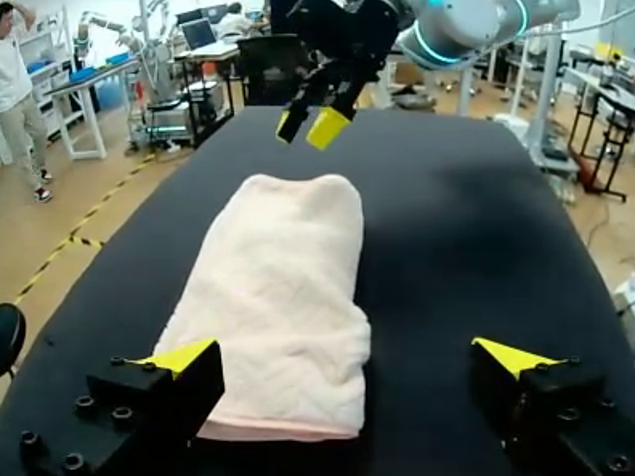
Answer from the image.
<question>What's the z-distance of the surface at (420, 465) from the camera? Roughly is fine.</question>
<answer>Around 8 inches.</answer>
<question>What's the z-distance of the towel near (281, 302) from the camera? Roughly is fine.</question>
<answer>Around 12 inches.</answer>
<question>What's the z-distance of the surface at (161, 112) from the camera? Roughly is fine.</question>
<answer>Around 89 inches.</answer>
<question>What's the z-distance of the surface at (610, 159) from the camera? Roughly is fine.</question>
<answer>Around 77 inches.</answer>
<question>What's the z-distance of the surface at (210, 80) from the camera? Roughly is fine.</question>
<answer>Around 103 inches.</answer>
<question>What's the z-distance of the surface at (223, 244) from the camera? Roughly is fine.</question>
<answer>Around 15 inches.</answer>
